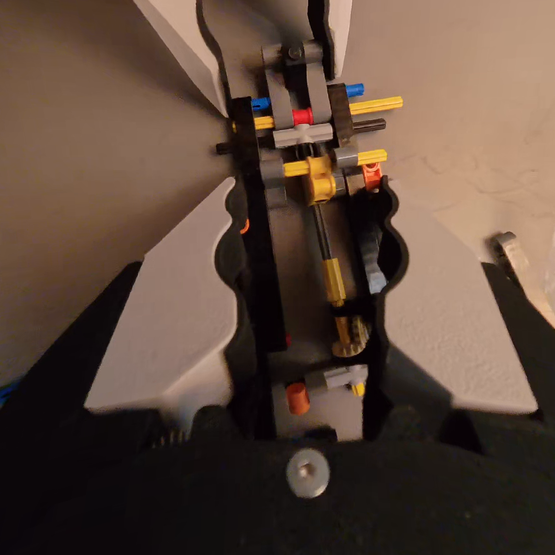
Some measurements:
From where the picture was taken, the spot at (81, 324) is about 3.2 in away.
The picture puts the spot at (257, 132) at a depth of 5.9 in.
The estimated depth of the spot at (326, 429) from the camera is 6.3 in.
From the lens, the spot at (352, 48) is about 5.8 in away.
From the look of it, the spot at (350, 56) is 5.8 in from the camera.
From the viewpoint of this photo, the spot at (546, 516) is 1.9 in away.
